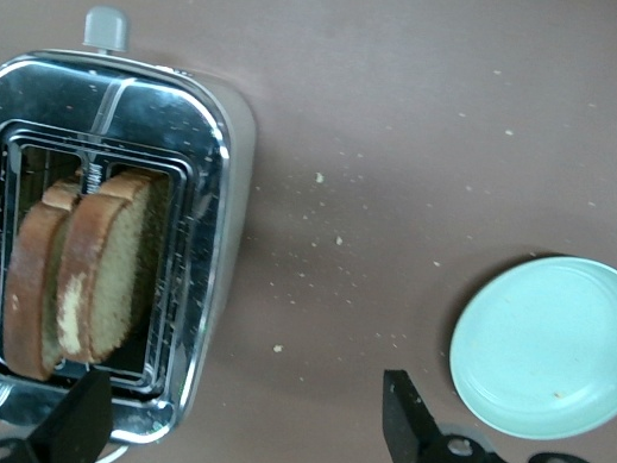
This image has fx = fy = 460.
Among the blue plate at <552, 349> and the bread slice at <31, 345>, the end effector's fingertips are closer to the bread slice.
